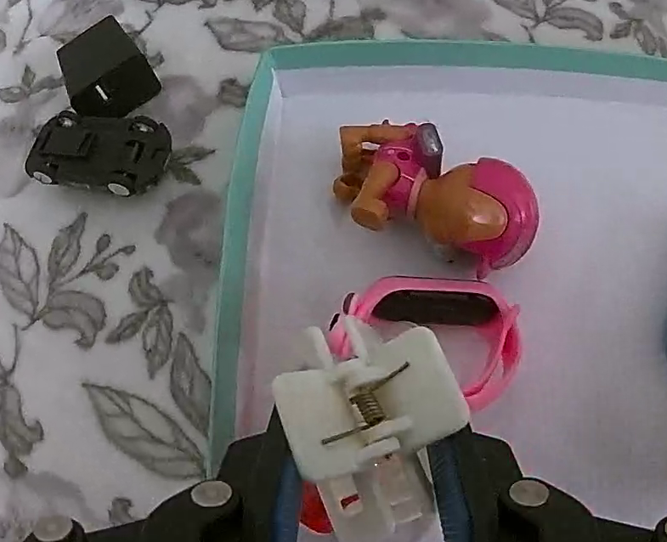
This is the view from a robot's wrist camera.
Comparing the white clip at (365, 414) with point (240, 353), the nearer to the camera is the white clip at (365, 414).
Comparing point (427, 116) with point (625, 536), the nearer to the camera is point (625, 536).
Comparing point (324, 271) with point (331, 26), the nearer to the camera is point (324, 271).
